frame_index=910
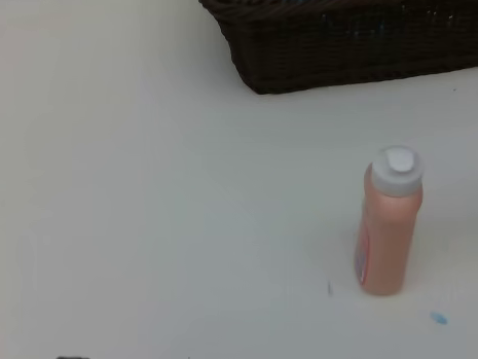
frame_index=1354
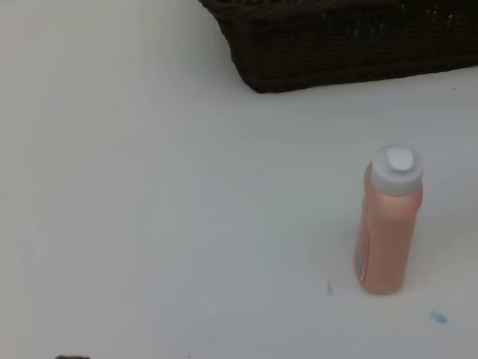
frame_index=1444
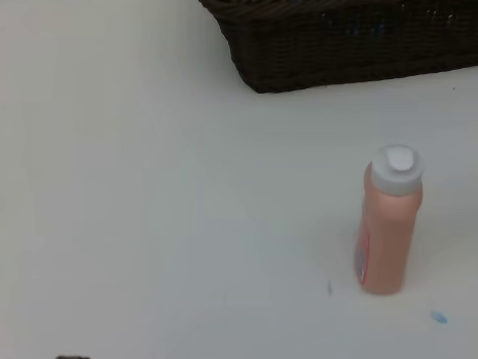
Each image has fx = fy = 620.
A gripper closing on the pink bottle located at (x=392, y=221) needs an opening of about 3.3 centimetres.
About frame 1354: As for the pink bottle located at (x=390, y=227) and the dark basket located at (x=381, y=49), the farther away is the dark basket.
